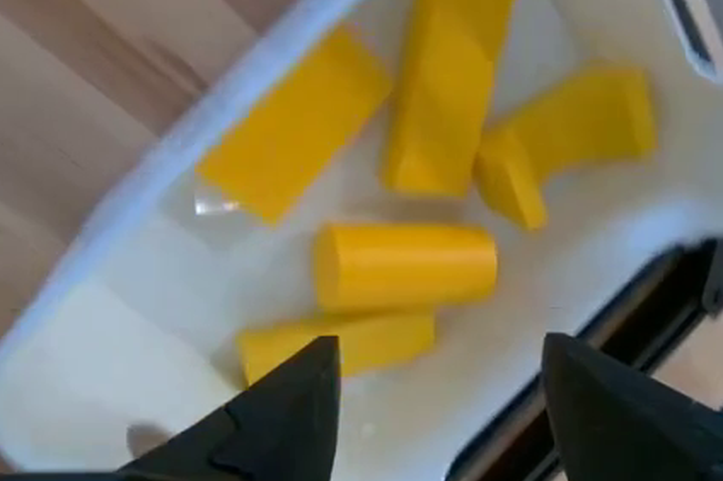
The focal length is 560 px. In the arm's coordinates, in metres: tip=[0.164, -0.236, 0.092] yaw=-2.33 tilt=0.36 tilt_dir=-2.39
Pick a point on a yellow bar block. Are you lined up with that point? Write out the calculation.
Yellow bar block: pixel (270, 157)
Spot straight below the gripper: (333, 227)
Gap right in the image ≈ -0.018 m
Gap up in the image ≈ 0.024 m
Image right, in the arm's axes = (cos(yaw), sin(yaw)) = (cos(-2.33), sin(-2.33)) = (-0.688, -0.725)
Image up, in the arm's axes = (-sin(yaw), cos(yaw)) = (0.725, -0.688)
Move = gap right × image right + gap up × image up = -0.018 × (-0.688, -0.725) + 0.024 × (0.725, -0.688) = (0.030, -0.003) m
Goal = tip + move = (0.164, -0.236) + (0.030, -0.003) = (0.194, -0.239) m
Distance to move = √(0.030² + (-0.003)²) = 0.030 m
Lined up (within 0.02 m)? 0.030 ≥ 0.02, so no
